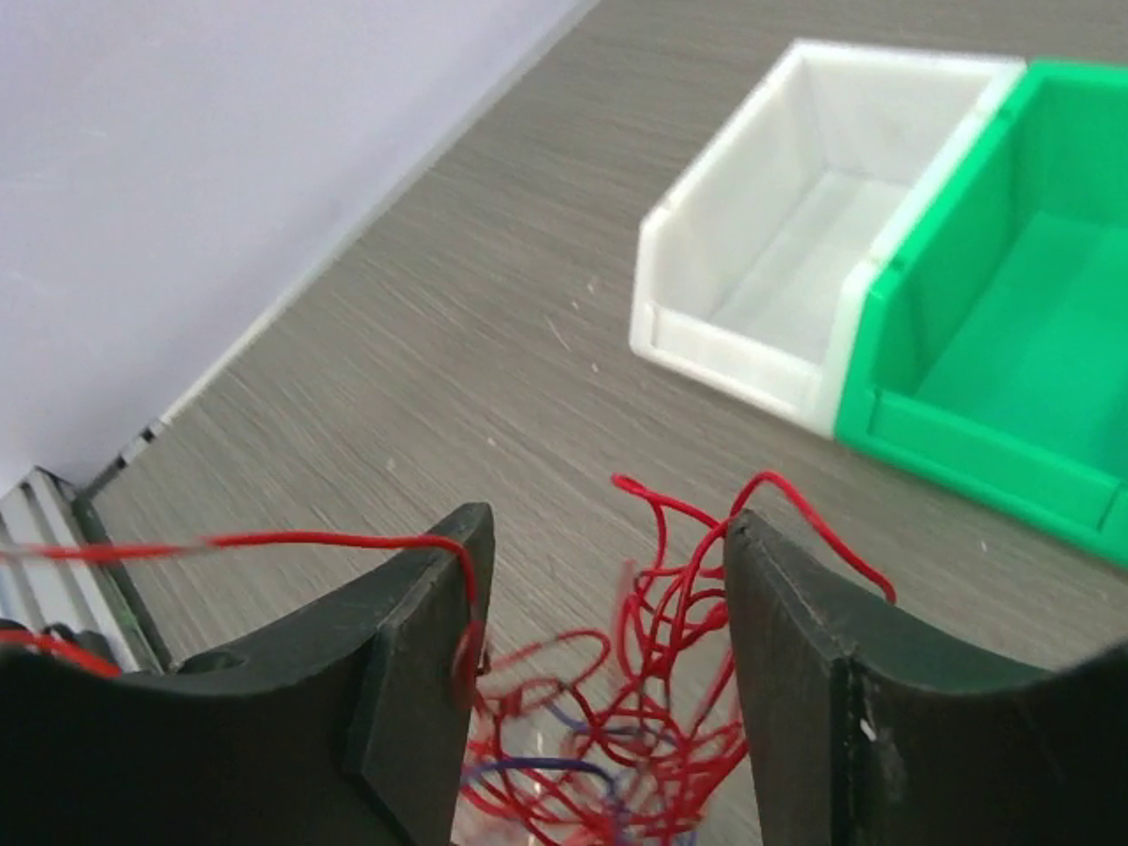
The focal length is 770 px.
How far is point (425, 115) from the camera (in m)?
0.719
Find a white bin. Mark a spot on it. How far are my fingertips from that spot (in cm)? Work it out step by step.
Where the fingertips would meet: at (604, 525), depth ≈ 14.9 cm
White bin: at (776, 228), depth ≈ 43.5 cm
Forward = object depth - fingertip depth = 43.5 - 14.9 = 28.6 cm
Right of the fingertips ≈ 9.2 cm
Down from the fingertips ≈ -13.5 cm
Straight-line distance = √(forward² + right² + down²) = √(28.6² + 9.2² + (-13.5)²) = 32.9 cm
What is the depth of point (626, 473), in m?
0.395
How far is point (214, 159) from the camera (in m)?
0.609
